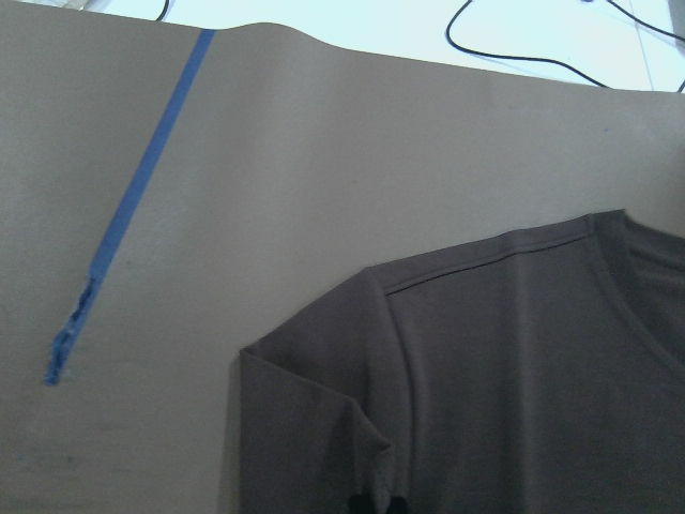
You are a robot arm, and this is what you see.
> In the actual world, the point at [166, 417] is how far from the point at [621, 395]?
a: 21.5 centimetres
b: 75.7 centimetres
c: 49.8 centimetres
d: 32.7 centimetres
a
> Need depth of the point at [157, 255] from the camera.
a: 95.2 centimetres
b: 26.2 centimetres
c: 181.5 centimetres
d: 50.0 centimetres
b
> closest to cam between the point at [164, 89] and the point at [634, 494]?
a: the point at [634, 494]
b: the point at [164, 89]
a
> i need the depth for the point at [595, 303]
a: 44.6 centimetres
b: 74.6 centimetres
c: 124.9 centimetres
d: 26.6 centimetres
d
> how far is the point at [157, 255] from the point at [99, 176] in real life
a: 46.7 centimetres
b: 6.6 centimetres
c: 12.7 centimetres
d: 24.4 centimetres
b
